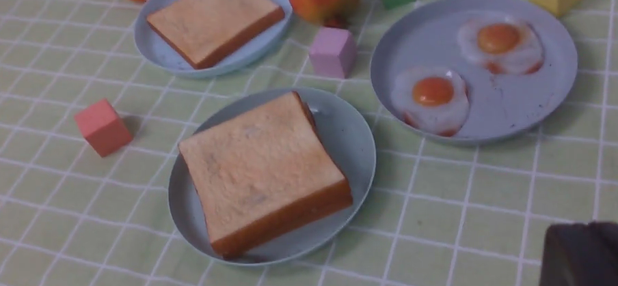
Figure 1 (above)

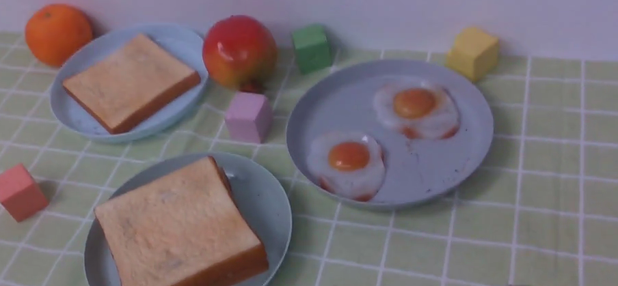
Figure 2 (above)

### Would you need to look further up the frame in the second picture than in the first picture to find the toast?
no

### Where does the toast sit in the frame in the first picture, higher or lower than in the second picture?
higher

